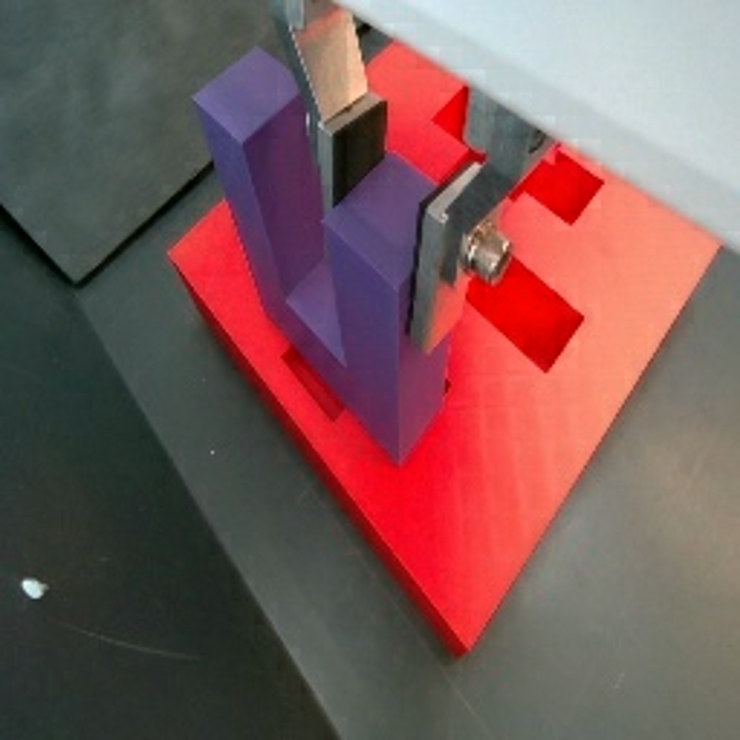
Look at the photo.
Which is more close to camera, pixel column 290, row 515 or pixel column 143, row 119?
=> Pixel column 290, row 515
Which is more close to camera, pixel column 594, row 313 or pixel column 452, row 614?
=> Pixel column 452, row 614
Which is more close to camera, pixel column 128, row 472 or pixel column 463, row 643?
=> Pixel column 463, row 643
How far does pixel column 510, row 489 lie from the point of view of this shot?
=> 7.9 inches
